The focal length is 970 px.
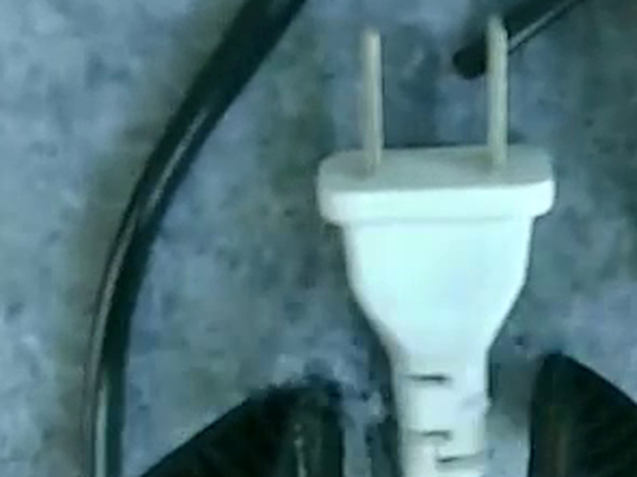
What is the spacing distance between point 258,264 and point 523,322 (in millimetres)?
32

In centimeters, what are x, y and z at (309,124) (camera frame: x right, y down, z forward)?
(-0.1, -1.2, 10.5)

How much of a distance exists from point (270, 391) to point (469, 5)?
0.167ft

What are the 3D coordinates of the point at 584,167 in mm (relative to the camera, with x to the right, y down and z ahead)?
(29, -8, 106)

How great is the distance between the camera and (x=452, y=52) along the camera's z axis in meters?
0.101

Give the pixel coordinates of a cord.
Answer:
(171, 175)

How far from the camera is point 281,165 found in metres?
0.107

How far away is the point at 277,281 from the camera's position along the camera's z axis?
0.368 ft

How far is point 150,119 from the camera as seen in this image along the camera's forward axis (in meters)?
0.105

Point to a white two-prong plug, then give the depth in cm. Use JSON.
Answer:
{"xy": [437, 242], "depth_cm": 9.9}

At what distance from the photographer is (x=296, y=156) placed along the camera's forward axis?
0.106 metres

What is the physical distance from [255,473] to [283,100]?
0.039 m

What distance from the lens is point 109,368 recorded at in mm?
115

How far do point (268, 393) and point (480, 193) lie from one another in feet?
0.125

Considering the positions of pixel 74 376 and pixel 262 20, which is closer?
pixel 262 20

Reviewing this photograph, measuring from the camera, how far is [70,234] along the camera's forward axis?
0.111m

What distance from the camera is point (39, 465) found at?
123 mm
